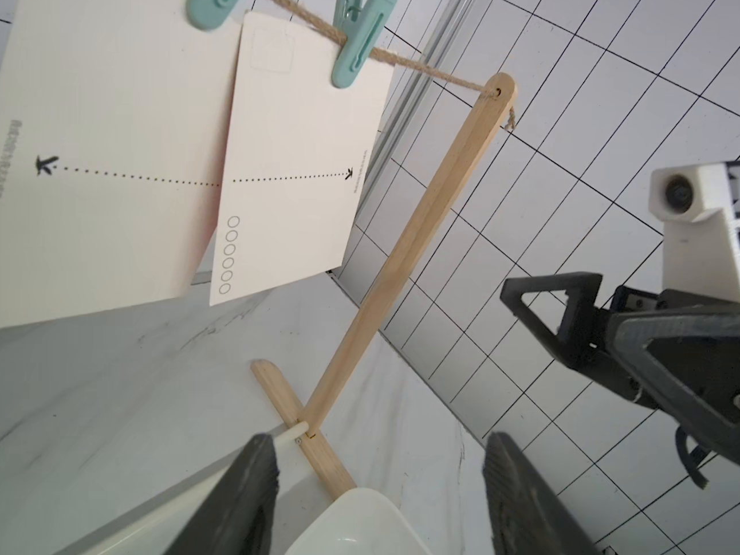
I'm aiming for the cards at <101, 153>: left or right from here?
Left.
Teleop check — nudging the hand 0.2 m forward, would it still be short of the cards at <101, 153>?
Nope.
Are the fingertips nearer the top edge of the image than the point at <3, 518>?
Yep.
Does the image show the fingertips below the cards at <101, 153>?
Yep.
